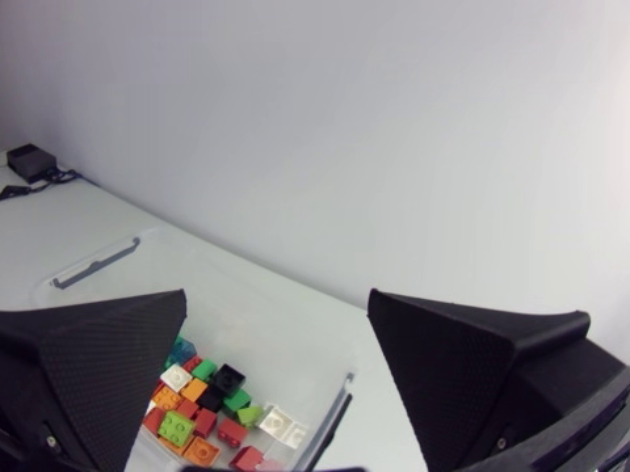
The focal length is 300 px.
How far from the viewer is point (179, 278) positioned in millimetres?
329

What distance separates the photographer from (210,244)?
23.88 inches

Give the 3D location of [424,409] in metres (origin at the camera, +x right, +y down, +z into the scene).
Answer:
(0.031, 0.047, 0.068)

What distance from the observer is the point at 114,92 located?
0.524 meters

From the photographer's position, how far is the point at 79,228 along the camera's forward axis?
50.7 cm

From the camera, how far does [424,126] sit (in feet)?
1.343

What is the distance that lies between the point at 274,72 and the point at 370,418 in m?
0.553

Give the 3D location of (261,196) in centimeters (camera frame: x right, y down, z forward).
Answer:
(-9.8, -7.4, 54.2)

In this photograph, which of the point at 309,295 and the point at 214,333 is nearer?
the point at 214,333

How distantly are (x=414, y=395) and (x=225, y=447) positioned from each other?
31.8 centimetres

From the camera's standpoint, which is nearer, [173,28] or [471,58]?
[471,58]

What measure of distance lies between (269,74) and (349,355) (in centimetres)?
42.7

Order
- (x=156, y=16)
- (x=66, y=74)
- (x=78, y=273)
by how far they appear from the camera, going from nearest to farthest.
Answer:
1. (x=78, y=273)
2. (x=156, y=16)
3. (x=66, y=74)

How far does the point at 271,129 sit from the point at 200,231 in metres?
0.290

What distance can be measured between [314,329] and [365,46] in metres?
0.392

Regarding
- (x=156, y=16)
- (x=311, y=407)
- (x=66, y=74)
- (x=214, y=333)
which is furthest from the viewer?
(x=66, y=74)

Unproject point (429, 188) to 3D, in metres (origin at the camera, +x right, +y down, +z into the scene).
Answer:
(0.185, -0.074, 0.450)

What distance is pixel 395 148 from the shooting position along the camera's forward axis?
438mm

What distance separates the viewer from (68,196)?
1.914ft

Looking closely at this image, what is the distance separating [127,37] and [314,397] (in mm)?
754

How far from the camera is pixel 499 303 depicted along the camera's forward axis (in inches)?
19.51

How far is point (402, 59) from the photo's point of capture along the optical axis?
372mm

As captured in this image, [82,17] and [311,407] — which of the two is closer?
[311,407]
